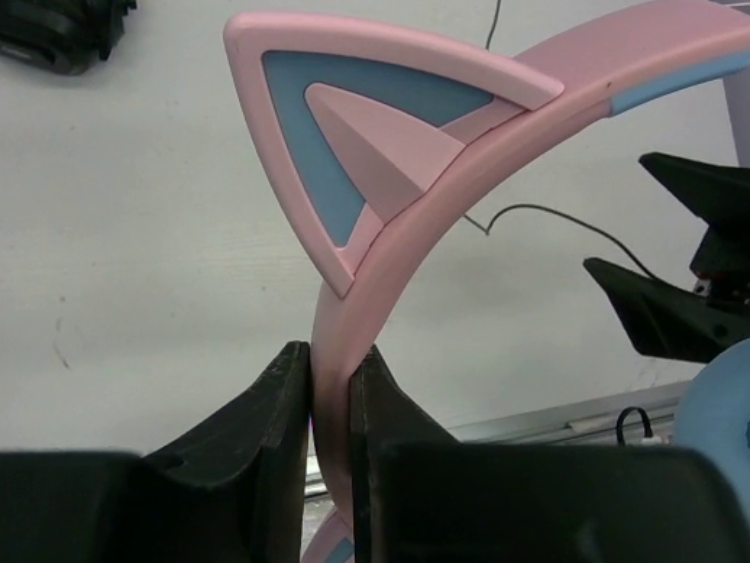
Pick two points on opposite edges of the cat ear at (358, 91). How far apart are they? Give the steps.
Actual size: about 3.8 cm
Edges: (287, 15), (438, 177)
Size in pixels = sqrt((438 - 287)^2 + (177 - 15)^2) = 221 px
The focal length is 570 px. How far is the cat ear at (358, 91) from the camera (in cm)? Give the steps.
Distance from the camera = focal length * actual size / size in pixels = 570 * 3.8 / 221 = 9.8 cm
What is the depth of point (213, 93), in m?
0.548
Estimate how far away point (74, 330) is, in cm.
48.5
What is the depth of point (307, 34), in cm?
9.4
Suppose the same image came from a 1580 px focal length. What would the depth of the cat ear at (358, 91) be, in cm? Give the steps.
Distance from the camera = focal length * actual size / size in pixels = 1580 * 3.8 / 221 = 27.2 cm
